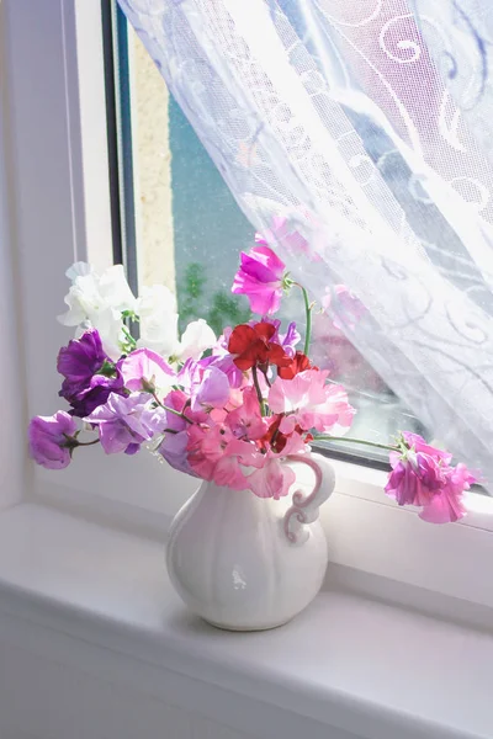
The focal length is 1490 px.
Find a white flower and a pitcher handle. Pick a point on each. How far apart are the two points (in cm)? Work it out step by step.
White flower: at (99, 303), depth ≈ 109.6 cm
Pitcher handle: at (308, 501), depth ≈ 109.6 cm
Difference in the image plane ≈ 21.3 cm
Depth difference = 109.6 - 109.6 = 0.0 cm
Distance = sqrt(difference in the image plane^2 + depth difference^2) = sqrt(21.3^2 + 0.0^2) = 21.3 cm
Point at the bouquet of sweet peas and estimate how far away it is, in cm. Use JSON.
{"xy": [217, 392], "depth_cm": 101.9}
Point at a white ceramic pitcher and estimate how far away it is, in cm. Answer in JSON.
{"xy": [250, 552], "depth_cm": 109.4}
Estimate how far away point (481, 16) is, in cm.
93.1
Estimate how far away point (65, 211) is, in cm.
127.0
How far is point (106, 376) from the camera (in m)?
1.070
